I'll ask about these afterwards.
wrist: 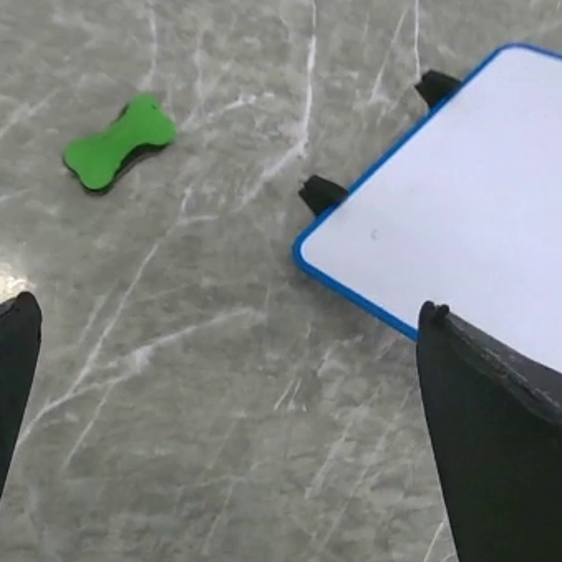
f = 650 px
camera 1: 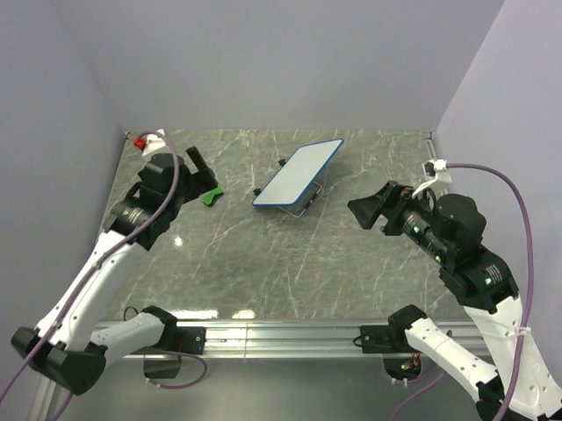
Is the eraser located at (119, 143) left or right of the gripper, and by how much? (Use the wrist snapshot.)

Left 83 mm

